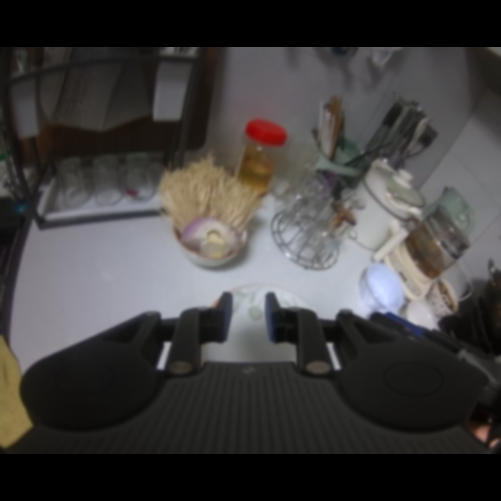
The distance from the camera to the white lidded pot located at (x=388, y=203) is 46.9 cm.
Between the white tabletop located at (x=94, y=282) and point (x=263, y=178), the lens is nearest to the white tabletop located at (x=94, y=282).
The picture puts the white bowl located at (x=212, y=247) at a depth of 32.5 cm.
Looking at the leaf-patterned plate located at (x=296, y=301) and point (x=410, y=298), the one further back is point (x=410, y=298).
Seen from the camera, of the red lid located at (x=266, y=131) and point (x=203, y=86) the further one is the red lid located at (x=266, y=131).
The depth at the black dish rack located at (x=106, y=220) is 37.9 cm.
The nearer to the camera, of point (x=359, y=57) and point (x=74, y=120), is point (x=74, y=120).
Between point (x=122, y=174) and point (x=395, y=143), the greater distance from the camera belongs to point (x=395, y=143).
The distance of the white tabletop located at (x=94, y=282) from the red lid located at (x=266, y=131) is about 42.0 cm.
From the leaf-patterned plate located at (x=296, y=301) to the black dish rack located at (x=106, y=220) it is 36.6 cm.
